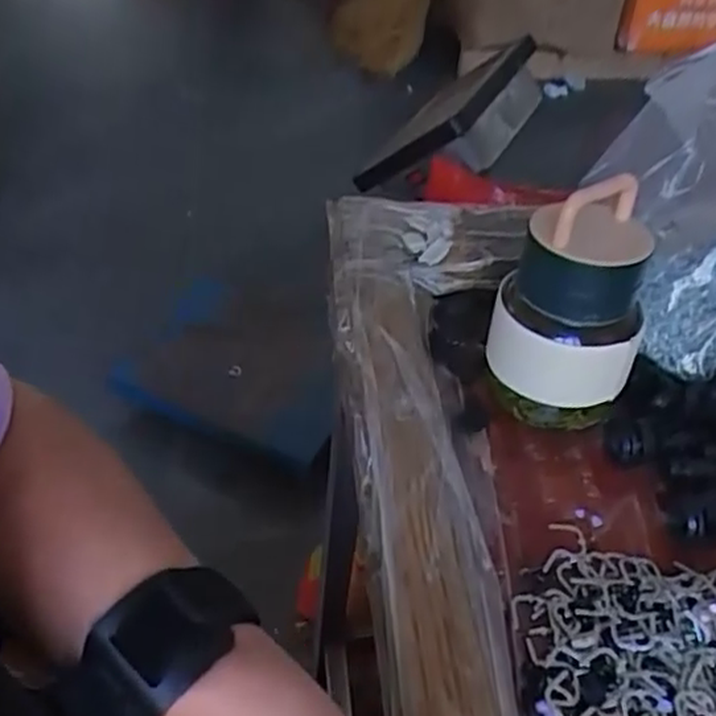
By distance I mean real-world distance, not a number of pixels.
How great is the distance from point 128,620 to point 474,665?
14.5 centimetres

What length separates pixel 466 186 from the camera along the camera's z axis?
761 mm

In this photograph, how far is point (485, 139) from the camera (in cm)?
82.4

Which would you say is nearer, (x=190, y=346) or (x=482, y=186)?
(x=482, y=186)

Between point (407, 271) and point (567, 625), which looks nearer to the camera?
point (567, 625)

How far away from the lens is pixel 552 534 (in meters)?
0.374

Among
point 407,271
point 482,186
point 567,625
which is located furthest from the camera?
point 482,186

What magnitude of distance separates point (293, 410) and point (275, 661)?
1.124 metres

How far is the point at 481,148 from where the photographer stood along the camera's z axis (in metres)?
0.826

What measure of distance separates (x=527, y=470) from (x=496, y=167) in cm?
53.1

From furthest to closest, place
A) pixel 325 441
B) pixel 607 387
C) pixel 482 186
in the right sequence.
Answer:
pixel 325 441 → pixel 482 186 → pixel 607 387

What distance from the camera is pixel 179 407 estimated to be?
1416mm

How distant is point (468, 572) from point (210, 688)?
0.488ft

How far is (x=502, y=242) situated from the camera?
521mm

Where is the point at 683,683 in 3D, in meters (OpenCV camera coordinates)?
(0.137, 0.137, 0.317)

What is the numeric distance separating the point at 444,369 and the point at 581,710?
0.212 meters

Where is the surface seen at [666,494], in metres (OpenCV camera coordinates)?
(0.163, 0.072, 0.399)

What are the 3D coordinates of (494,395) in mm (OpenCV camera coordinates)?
(77, 21, 427)

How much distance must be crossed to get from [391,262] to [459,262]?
0.149 ft

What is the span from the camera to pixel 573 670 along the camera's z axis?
0.321 meters

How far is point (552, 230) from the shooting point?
1.223ft

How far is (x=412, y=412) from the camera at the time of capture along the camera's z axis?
403 mm

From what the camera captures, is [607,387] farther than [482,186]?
No
